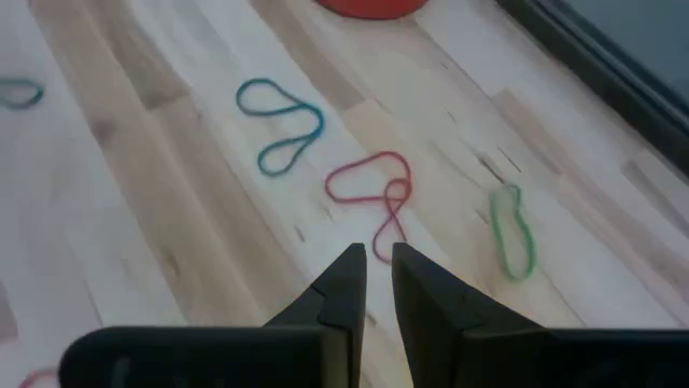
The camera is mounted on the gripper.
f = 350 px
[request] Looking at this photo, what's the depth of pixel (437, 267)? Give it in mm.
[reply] I'd estimate 87 millimetres.
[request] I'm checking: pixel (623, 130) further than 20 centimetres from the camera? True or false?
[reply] True.
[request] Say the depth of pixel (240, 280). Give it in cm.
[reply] 24 centimetres.
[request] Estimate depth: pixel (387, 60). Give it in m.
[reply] Its depth is about 0.33 metres.
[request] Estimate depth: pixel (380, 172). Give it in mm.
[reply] Pixel (380, 172) sits about 282 millimetres away.
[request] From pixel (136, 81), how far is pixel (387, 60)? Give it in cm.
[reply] Straight line: 22 centimetres.
